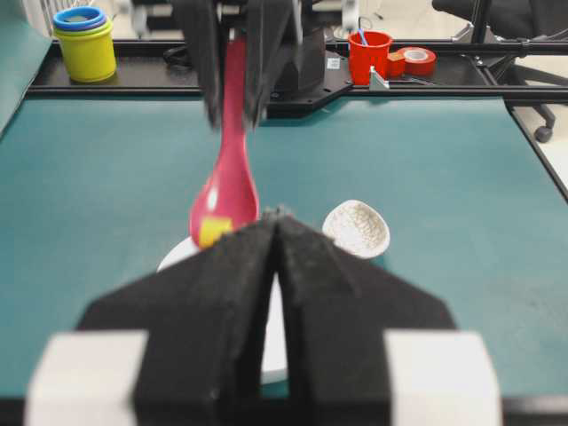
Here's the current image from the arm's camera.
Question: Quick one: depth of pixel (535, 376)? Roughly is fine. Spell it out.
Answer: Forty-three centimetres.

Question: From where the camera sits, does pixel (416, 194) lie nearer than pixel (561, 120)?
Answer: Yes.

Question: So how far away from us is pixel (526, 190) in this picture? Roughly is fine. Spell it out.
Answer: Sixty-one centimetres.

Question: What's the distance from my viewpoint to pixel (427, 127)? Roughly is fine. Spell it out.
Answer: Seventy-two centimetres.

